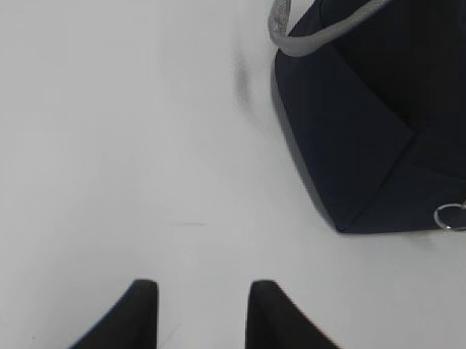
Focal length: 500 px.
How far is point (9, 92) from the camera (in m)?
0.563
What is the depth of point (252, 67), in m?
0.592
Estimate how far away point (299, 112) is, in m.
0.478
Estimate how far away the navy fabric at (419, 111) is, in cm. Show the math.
Actual span ≈ 14.9 cm
Edge pixels: (372, 17), (464, 198)
Span in the image = √((464 − 372)² + (198 − 17)²) = 203 px
Depth = focal length × actual span ÷ span in the image = 500 × 14.9 ÷ 203 = 36.7 cm
